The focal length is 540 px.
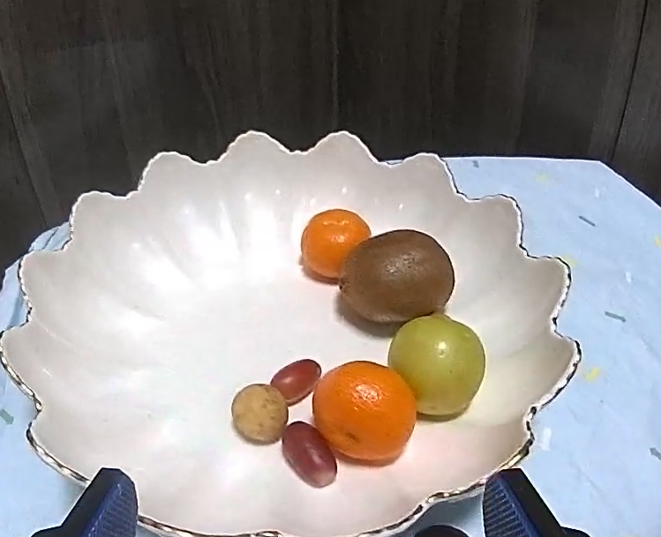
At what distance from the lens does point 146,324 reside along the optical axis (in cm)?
30.6

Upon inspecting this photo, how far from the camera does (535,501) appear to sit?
0.308ft

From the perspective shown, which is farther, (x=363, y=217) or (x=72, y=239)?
(x=363, y=217)

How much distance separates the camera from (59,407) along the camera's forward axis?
0.211 m

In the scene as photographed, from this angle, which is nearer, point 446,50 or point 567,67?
point 567,67

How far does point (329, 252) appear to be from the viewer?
1.074 feet

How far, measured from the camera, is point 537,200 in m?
0.442

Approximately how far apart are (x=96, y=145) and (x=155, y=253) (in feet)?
0.752

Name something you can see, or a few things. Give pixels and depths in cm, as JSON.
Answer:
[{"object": "white scalloped bowl", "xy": [158, 298], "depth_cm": 32.0}, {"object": "kiwi", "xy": [396, 273], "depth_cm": 28.5}, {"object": "green fruit", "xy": [438, 364], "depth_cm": 24.0}]

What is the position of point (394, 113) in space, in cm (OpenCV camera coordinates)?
(8.5, -20.7, 69.9)

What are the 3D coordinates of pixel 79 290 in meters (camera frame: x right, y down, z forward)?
(-0.140, 0.010, 0.281)

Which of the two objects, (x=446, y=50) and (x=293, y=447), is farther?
(x=446, y=50)

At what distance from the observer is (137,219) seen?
325mm

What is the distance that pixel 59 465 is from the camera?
168mm

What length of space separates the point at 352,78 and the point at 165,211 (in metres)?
0.461

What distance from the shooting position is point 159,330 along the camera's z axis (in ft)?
1.005

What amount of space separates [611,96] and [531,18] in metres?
0.116

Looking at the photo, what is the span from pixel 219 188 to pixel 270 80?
13.13 inches
